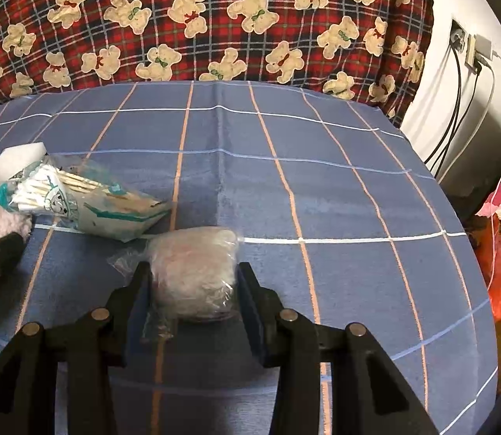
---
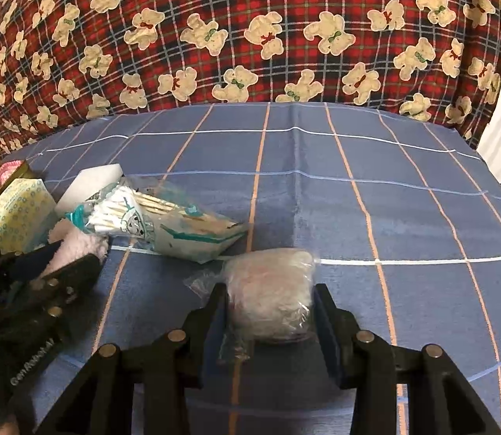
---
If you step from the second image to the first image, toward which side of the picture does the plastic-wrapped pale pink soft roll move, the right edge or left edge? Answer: left edge
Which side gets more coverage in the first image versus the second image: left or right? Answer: right
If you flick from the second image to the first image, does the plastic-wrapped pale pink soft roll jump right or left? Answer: left
